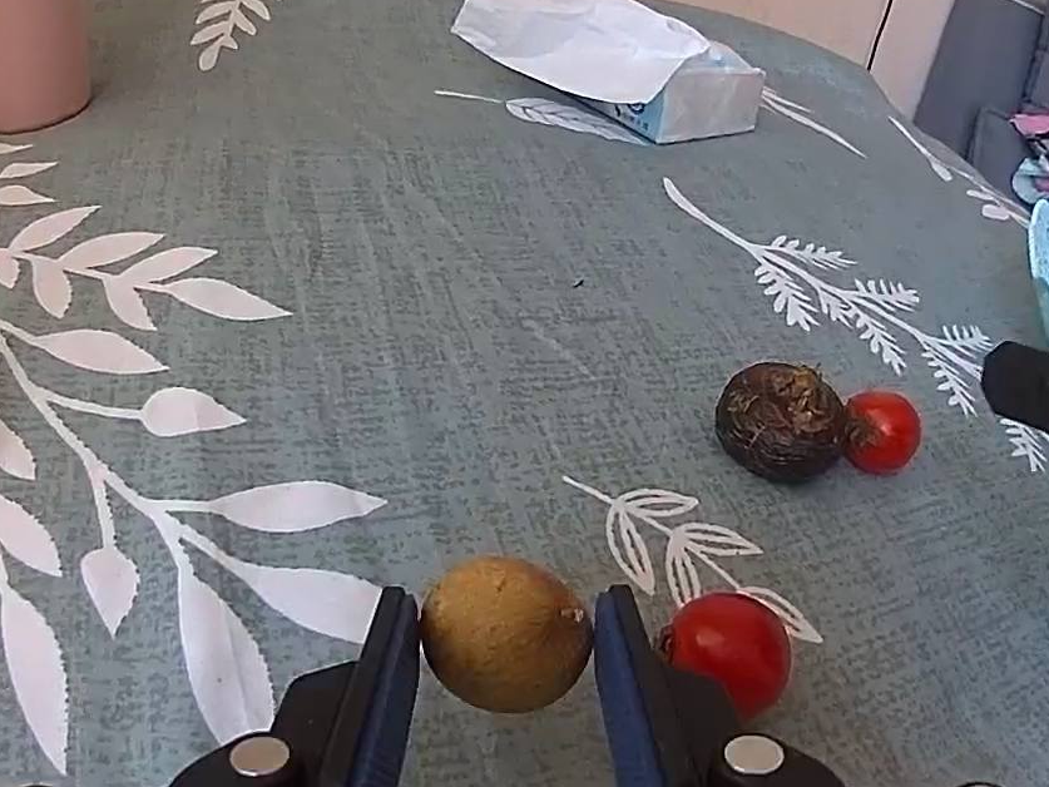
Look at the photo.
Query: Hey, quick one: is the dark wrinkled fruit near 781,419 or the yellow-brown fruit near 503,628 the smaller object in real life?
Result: the yellow-brown fruit
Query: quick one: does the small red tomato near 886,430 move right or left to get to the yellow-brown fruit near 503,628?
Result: left
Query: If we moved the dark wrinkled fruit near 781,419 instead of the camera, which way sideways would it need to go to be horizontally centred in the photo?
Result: left
